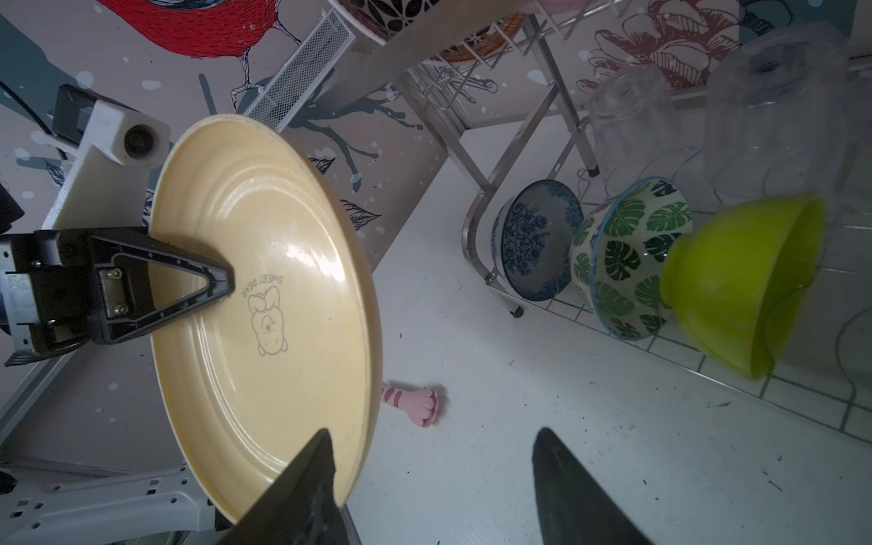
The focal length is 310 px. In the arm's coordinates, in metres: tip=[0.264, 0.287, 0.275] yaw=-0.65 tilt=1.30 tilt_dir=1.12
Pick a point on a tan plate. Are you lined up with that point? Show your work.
Tan plate: at (268, 366)
Where the gripper would land if it went straight down: (624, 527)
Gap right in the image ≈ -0.119 m
Gap up in the image ≈ 0.059 m
Image right, in the arm's axes = (cos(yaw), sin(yaw)) = (cos(-0.65), sin(-0.65)) = (0.796, -0.605)
Image up, in the arm's axes = (-sin(yaw), cos(yaw)) = (0.605, 0.796)
Move = gap right · image right + gap up · image up = -0.119 · (0.796, -0.605) + 0.059 · (0.605, 0.796) = (-0.059, 0.119) m
New position = tip + move = (0.264, 0.287) + (-0.059, 0.119) = (0.205, 0.406) m
Distance to move = √((-0.059)² + 0.119²) = 0.133 m
Lined up (within 0.02 m)? 0.133 ≥ 0.02, so no
